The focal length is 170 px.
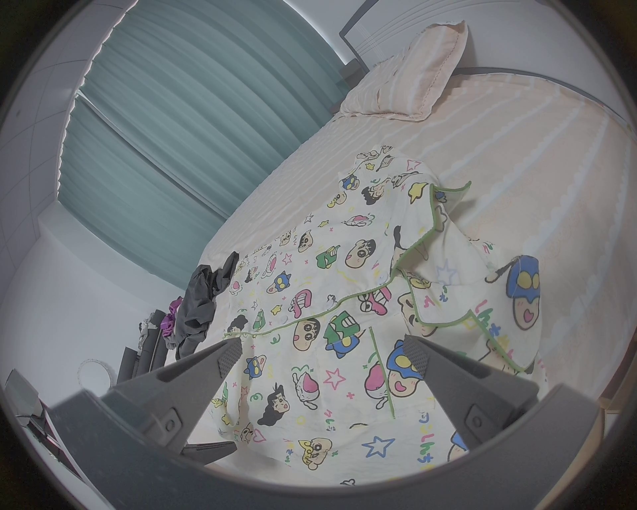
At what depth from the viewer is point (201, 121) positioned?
101.2 centimetres

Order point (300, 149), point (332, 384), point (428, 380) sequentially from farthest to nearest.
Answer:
point (300, 149) > point (332, 384) > point (428, 380)

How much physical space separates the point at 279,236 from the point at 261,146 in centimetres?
130.0

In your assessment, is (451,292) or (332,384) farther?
(332,384)

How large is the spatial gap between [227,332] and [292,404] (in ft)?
0.707

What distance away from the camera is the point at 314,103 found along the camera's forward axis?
115.6 cm

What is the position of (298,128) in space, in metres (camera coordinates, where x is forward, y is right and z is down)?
(1.243, -0.164, -1.070)

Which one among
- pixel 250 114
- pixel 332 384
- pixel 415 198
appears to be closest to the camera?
pixel 415 198

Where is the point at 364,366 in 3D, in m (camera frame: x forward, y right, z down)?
(0.153, 0.047, 0.113)

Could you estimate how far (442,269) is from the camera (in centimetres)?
13.1

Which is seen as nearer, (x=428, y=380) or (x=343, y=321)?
(x=428, y=380)

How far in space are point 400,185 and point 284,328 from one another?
245 millimetres

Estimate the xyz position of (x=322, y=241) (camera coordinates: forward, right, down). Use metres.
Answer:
(0.297, 0.008, -0.023)

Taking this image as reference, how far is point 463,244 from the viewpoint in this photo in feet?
0.381

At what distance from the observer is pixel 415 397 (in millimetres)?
107

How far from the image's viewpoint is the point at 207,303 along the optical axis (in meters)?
0.510

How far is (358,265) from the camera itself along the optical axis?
0.213m

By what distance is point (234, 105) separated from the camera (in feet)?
3.303

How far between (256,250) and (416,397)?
1.518ft

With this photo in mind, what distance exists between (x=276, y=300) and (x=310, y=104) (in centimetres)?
159.3

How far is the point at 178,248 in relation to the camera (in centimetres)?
177.0

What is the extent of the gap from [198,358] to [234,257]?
0.582 meters
